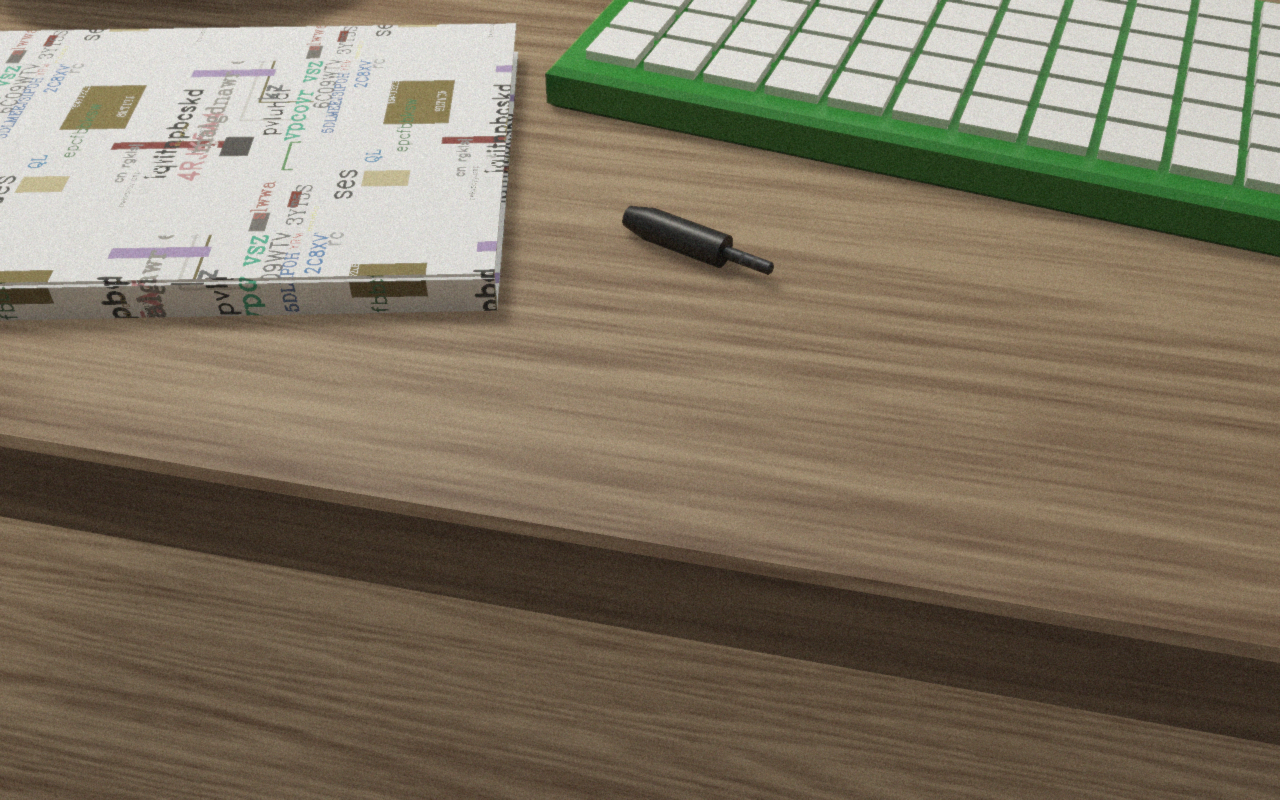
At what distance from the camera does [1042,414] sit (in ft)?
0.969

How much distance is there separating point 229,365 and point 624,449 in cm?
9.9

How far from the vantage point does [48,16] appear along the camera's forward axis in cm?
44.3

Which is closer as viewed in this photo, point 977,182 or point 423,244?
point 423,244

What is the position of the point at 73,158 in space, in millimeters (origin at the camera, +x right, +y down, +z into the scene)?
(-157, -67, 356)

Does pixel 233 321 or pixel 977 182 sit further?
pixel 977 182

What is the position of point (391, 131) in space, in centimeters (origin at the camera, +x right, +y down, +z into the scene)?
(-7.1, -7.7, 36.6)

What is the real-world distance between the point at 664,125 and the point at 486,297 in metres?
0.097

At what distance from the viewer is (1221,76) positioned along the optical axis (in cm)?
38.0

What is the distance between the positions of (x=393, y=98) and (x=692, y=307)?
0.122m

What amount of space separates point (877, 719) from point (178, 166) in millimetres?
904

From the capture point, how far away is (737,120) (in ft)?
1.227

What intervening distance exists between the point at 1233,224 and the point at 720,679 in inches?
34.25

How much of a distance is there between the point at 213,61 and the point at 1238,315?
304 mm

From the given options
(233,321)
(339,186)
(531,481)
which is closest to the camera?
(531,481)

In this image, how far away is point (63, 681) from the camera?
114.9cm

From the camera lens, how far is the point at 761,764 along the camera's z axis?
3.566 ft

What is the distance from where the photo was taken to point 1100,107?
370 millimetres

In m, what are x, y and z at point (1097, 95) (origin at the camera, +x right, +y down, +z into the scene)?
(0.132, -0.088, 0.369)

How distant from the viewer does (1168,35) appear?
39.7cm

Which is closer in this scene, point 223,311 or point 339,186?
point 223,311

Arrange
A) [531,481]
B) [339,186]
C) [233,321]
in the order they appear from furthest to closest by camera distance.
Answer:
[339,186], [233,321], [531,481]

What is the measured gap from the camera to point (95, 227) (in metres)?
0.331
